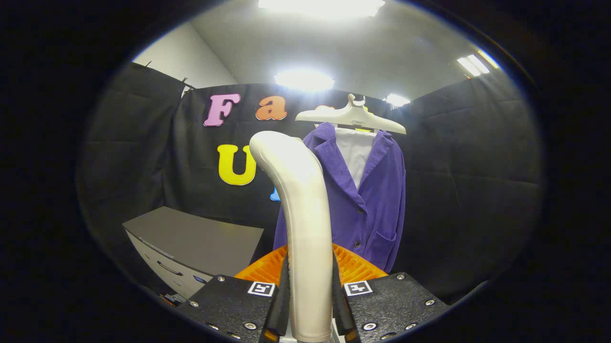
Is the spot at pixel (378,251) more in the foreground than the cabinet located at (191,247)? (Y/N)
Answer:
N.
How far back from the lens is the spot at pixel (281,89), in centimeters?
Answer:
It's about 104.6 centimeters away.
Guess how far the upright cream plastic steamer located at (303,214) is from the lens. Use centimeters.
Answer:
10.8 centimeters, roughly.
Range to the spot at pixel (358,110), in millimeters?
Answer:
It's 468 millimeters away.
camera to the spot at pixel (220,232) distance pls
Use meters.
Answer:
Its depth is about 0.452 meters.
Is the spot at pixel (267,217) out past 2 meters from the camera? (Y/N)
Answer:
N.
